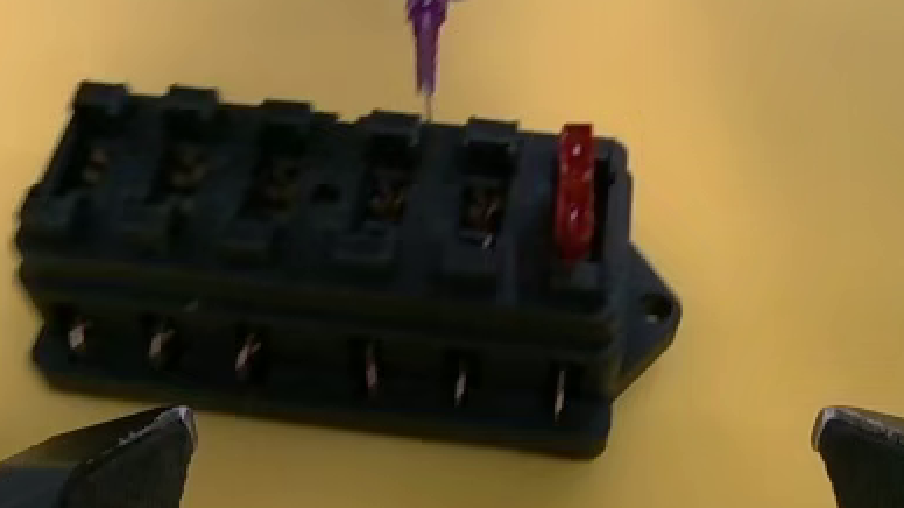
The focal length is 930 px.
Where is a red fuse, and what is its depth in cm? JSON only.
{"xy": [574, 150], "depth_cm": 13.2}
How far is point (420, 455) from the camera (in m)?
0.145
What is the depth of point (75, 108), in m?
0.145
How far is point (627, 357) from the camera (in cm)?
14.5
